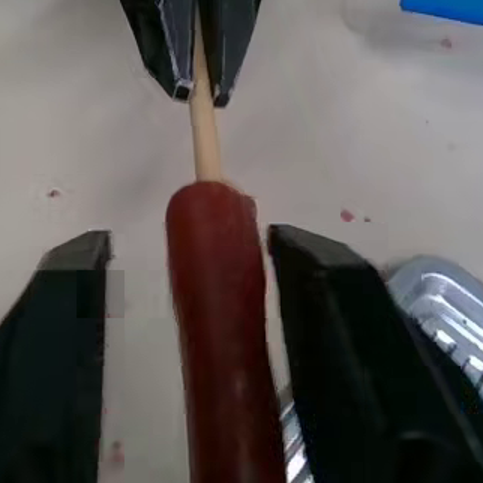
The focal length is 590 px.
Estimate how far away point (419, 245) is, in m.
0.207
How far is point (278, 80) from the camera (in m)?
0.243
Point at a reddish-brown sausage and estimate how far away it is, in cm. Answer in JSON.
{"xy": [218, 333], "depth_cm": 9.0}
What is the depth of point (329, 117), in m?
0.235
